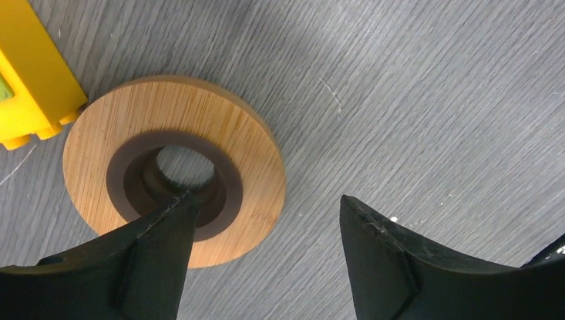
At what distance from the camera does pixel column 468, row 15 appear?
14.4 cm
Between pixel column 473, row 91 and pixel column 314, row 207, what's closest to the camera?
pixel column 473, row 91
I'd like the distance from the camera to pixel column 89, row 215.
15.5 cm
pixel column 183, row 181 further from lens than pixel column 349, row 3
yep
